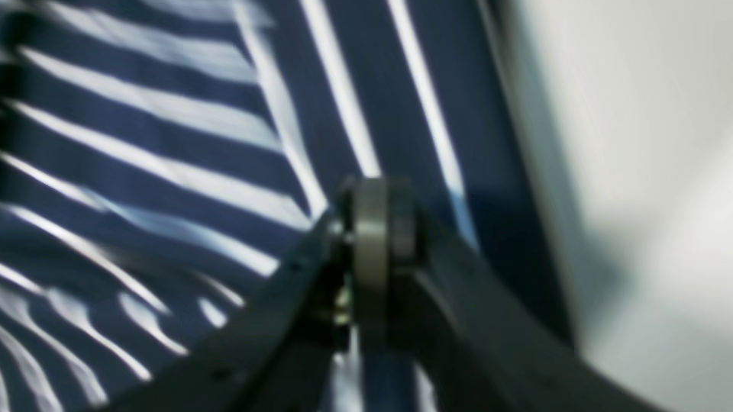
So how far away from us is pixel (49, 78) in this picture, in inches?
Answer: 8.7in.
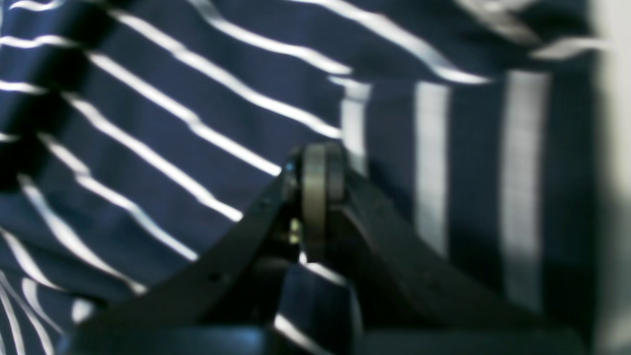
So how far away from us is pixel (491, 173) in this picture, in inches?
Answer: 4.3in.
